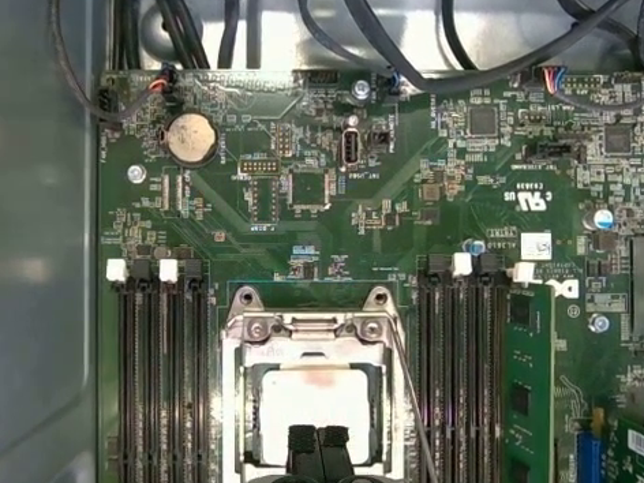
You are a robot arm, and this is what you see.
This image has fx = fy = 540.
the cpu cover at (306, 332) depth: 0.221 metres
the spot at (6, 224) distance from lens: 0.153 metres
the spot at (509, 53) depth: 0.248 metres
camera-to-spot at (347, 291) distance: 0.228 metres
farther target (the spot at (381, 418), the spot at (371, 38)): the spot at (381, 418)
distance between the spot at (381, 418) and the cpu cover at (306, 332): 0.047 metres
the spot at (437, 457) camera range: 0.228 metres
